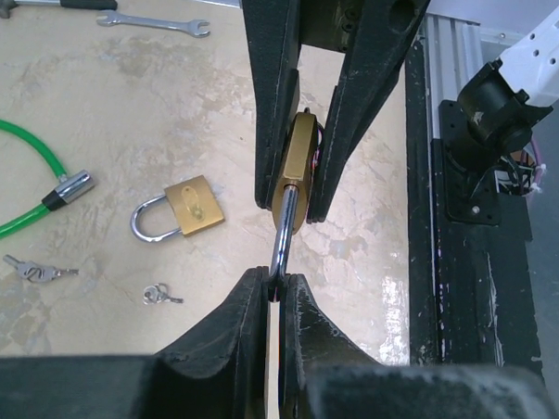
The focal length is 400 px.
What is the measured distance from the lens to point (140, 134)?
53.5 centimetres

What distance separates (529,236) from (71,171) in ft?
1.907

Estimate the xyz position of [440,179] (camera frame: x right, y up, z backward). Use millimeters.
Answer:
(216, 40, -526)

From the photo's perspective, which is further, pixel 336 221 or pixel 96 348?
pixel 336 221

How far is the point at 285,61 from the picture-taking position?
0.134m

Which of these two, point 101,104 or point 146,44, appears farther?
point 146,44

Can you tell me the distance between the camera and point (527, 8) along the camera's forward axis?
638mm

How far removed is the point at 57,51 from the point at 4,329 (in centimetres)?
39.6

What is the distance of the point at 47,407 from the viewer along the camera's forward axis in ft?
0.104

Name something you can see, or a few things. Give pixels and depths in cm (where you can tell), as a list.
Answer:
- hammer (47,2)
- silver shackle (282,237): 13.5 cm

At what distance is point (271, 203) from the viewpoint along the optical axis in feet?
0.521

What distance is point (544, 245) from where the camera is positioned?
1.610 feet

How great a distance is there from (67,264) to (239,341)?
17.05 inches

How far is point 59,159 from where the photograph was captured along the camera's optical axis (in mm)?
510

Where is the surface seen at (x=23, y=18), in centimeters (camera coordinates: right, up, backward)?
(-38.5, 28.9, -61.9)

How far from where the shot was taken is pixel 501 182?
20.85 inches

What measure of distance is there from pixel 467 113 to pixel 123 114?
1.440 ft

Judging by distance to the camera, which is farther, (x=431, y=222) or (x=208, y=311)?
(x=431, y=222)
